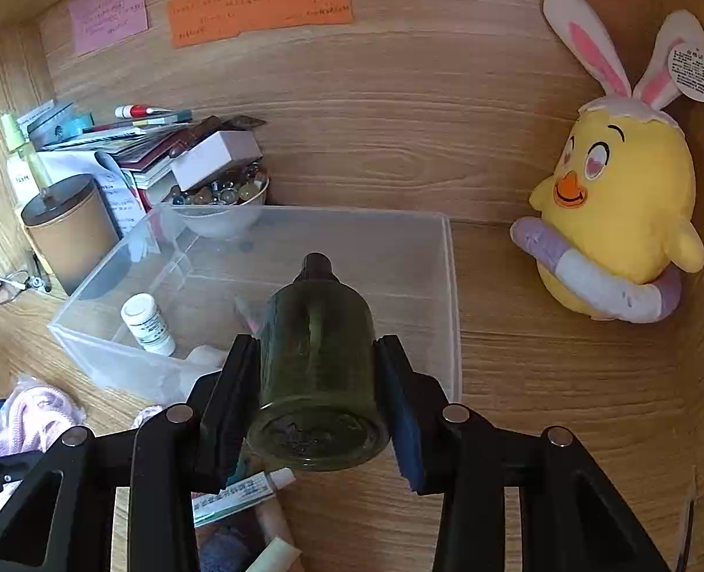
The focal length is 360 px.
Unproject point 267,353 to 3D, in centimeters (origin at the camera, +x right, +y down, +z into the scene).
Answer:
(-2.4, 2.0, 10.2)

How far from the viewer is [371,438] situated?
96mm

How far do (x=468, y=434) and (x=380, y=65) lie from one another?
1.062 ft

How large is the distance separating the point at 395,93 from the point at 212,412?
0.324 m

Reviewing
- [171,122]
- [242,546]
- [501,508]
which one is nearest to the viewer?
[501,508]

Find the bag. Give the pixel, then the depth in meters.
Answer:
(30,419), 0.178 meters

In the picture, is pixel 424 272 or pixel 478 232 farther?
pixel 478 232

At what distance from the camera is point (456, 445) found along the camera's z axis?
0.072 meters

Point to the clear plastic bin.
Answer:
(447, 291)

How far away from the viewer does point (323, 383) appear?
0.089m

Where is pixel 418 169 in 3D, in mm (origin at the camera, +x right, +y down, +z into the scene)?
(71, -120, 357)

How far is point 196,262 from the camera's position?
1.116 ft

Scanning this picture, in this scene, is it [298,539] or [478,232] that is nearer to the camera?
[298,539]

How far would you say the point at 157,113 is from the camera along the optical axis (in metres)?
0.340

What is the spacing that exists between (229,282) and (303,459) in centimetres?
24.9

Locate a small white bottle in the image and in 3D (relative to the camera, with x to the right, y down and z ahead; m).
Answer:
(146, 322), at (-0.144, 0.028, 0.223)

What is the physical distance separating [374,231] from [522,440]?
21.7cm

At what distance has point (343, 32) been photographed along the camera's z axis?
0.901ft

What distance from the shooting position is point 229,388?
0.278ft

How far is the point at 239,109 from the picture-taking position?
34.6 centimetres
